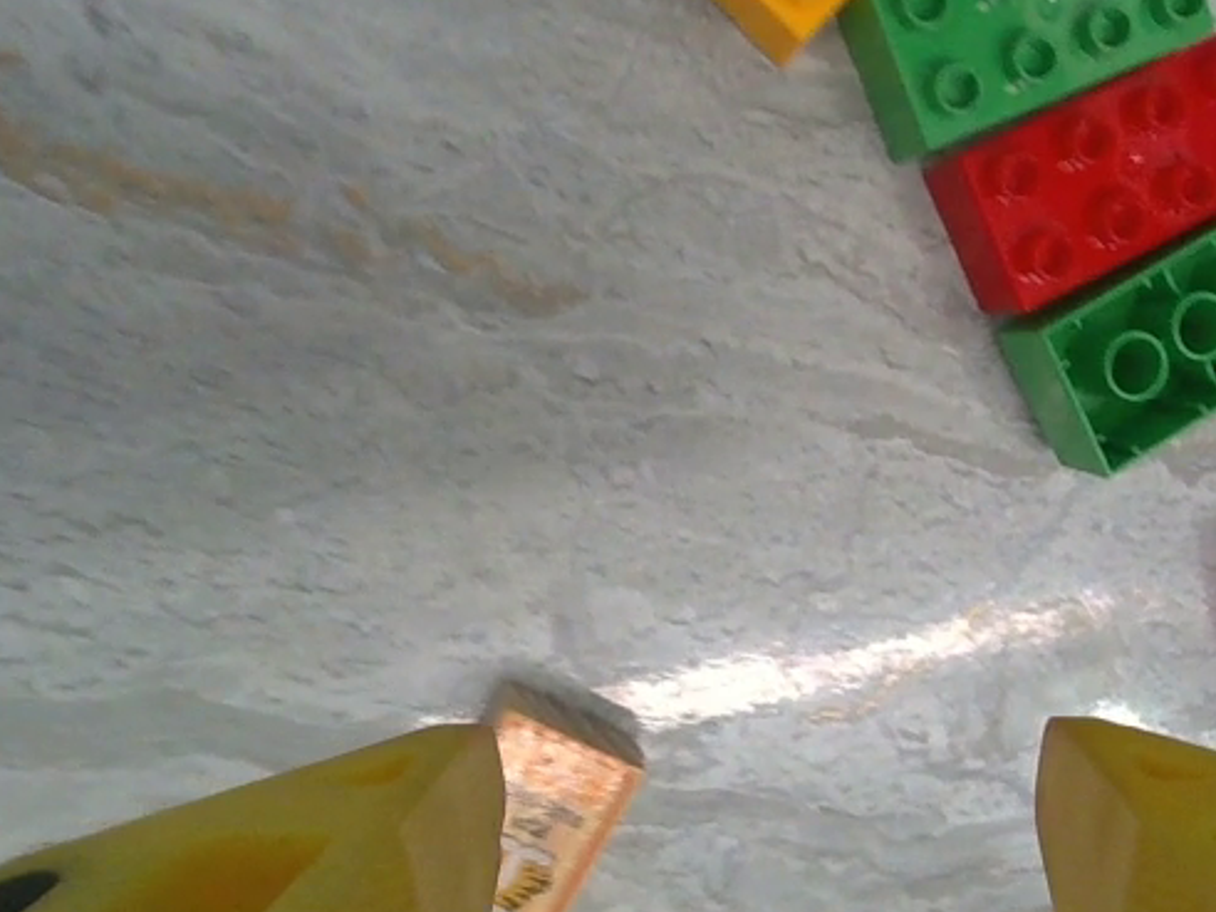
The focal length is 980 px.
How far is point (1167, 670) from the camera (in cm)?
21.5
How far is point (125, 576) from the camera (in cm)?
17.3
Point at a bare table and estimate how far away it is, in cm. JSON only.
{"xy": [320, 311], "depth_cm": 17.6}
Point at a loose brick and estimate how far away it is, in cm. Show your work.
Location: (1113, 167)
Opposite edges: (1079, 98), (1147, 254)
Size in pixels = √((1147 − 1079)² + (254 − 98)²) = 170 px
Actual size ≈ 3.2 cm
Distance from the camera = focal length × actual size ÷ size in pixels = 980 × 3.2 ÷ 170 = 18.4 cm
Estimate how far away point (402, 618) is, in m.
0.18
